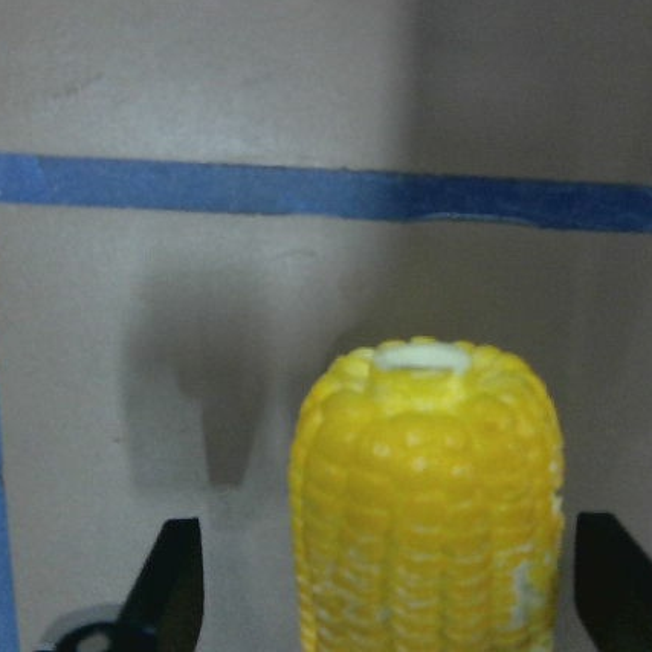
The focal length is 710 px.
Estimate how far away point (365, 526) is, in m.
0.11
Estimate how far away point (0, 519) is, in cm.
16.5
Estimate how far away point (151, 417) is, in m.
0.16
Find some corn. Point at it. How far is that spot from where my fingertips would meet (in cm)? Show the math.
Where the fingertips would meet: at (383, 541), depth ~ 16.0 cm
Corn: at (425, 475), depth ~ 11.2 cm
Forward = object depth - fingertip depth = 11.2 - 16.0 = -4.8 cm
Right of the fingertips ~ 0.3 cm
Down from the fingertips ~ -2.8 cm
Total distance = sqrt(forward**2 + right**2 + down**2) = sqrt((-4.8)**2 + 0.3**2 + (-2.8)**2) = 5.6 cm
